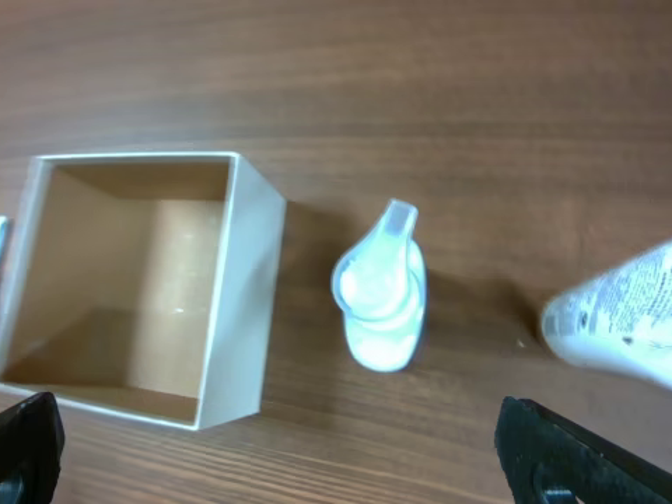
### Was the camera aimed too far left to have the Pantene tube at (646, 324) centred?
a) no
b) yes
b) yes

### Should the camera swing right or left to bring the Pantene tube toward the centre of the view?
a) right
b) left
a) right

